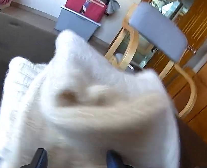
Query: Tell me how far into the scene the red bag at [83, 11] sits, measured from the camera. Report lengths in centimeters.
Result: It's roughly 189.6 centimeters from the lens.
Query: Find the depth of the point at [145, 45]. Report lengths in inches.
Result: Approximately 130.1 inches.
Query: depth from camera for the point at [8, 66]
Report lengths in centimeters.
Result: It's 18.9 centimeters away.
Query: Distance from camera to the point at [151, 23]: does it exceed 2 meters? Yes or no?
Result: No
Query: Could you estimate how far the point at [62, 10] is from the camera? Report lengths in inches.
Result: The point at [62, 10] sits about 73.0 inches away.
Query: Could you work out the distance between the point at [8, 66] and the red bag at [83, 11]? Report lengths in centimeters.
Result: Best guess: 194.8 centimeters.
